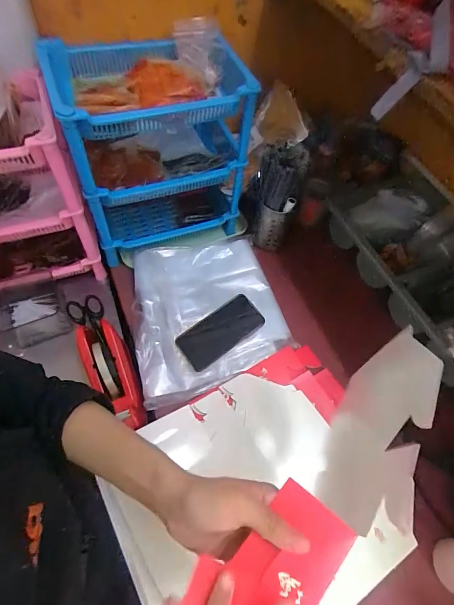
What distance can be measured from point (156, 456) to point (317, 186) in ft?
1.896

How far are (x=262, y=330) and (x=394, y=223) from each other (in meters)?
0.375

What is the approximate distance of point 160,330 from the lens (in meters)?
0.655

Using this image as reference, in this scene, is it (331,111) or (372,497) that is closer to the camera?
(372,497)

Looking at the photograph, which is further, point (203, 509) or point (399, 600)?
point (399, 600)

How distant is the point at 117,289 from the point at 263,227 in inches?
13.69

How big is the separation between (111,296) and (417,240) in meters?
0.675

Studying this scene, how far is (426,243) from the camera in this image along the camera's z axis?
2.351ft

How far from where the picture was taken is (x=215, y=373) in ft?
2.094

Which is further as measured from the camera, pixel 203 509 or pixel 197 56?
pixel 197 56

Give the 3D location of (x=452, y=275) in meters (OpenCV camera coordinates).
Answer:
(0.458, -0.055, 0.690)

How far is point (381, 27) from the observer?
1.444ft

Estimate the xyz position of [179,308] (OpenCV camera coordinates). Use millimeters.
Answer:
(-96, 13, 683)

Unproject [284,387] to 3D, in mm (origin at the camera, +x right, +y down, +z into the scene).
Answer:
(103, 154, 616)

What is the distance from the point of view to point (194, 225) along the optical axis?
75.8 cm

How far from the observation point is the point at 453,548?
0.490 metres

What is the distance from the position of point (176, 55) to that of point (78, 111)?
0.229 meters

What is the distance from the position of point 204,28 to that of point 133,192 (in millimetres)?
288

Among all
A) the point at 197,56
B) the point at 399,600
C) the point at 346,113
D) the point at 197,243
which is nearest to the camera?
the point at 399,600

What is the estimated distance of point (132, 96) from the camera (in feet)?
1.690

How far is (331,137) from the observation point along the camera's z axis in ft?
2.242

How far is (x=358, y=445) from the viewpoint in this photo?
0.581 meters

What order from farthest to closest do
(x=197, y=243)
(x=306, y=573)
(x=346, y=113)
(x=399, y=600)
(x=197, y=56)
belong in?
(x=197, y=243)
(x=346, y=113)
(x=197, y=56)
(x=399, y=600)
(x=306, y=573)
